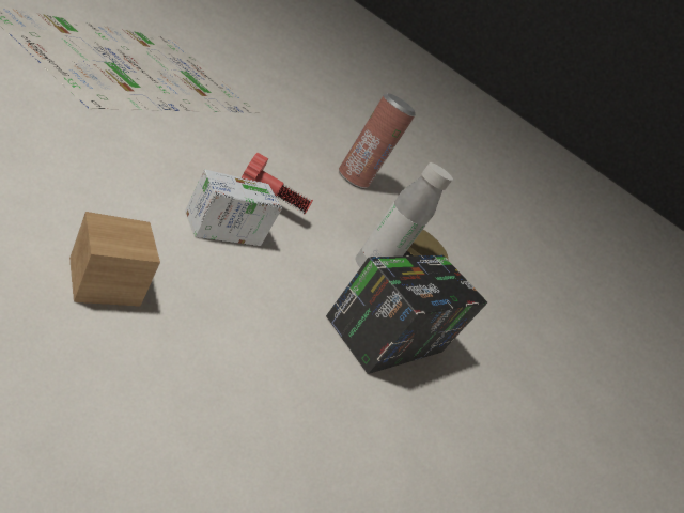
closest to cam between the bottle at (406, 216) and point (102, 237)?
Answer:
point (102, 237)
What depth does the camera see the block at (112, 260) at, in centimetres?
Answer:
32.0 cm
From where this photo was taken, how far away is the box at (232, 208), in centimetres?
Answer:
44.7 cm
